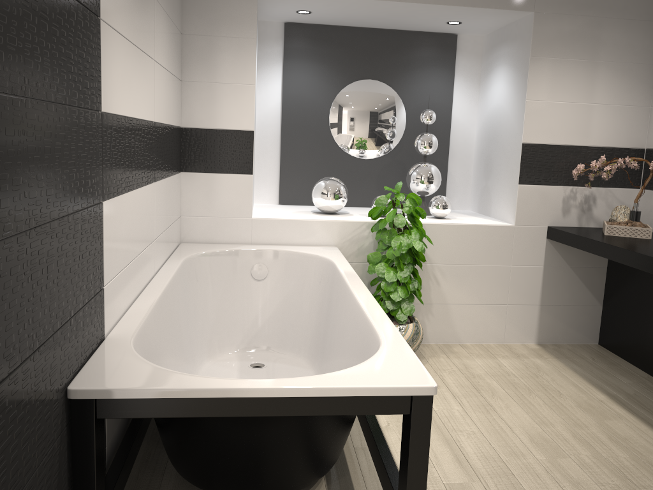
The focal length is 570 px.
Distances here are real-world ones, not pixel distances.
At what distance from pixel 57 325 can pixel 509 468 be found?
194 centimetres

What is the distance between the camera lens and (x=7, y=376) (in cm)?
114

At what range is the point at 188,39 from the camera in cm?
345

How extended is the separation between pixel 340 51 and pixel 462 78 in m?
1.00

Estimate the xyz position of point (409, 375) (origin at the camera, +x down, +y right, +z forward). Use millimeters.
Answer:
(437, 242, 1657)

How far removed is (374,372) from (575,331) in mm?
2897

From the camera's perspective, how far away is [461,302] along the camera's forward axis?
390 cm

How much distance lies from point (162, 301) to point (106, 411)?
936 millimetres

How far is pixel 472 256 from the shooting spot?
12.7ft

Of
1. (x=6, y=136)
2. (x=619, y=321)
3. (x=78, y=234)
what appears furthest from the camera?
(x=619, y=321)

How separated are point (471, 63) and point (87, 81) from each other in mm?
3559

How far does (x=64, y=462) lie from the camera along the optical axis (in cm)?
150

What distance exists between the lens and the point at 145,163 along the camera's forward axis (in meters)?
2.46

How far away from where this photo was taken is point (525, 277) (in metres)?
3.93

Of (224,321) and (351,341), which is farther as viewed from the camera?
(224,321)

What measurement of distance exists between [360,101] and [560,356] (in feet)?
7.68

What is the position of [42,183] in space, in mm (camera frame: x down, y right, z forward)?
(-98, -650, 1293)

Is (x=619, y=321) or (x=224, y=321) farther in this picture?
(x=619, y=321)

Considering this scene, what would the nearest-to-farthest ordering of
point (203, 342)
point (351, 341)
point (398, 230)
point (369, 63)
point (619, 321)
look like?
point (351, 341) → point (203, 342) → point (398, 230) → point (619, 321) → point (369, 63)

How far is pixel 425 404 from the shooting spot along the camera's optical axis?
1607 millimetres

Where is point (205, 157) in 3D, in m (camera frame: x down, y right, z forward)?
(-0.44, -0.77, 3.56)

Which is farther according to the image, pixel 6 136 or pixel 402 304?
pixel 402 304

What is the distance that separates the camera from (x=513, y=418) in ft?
9.45
